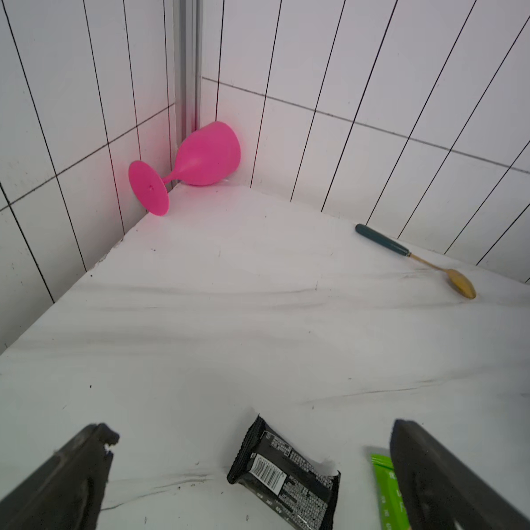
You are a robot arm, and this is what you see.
In the photo, the black packet at column 270, row 468 is found to the right of the gripper.
Along the gripper's pointing direction, the black packet at column 270, row 468 lies ahead of the fingertips by 7 centimetres.
To bring the jaws onto the black packet at column 270, row 468 vertically in the wrist view, the gripper should travel 14 centimetres down.
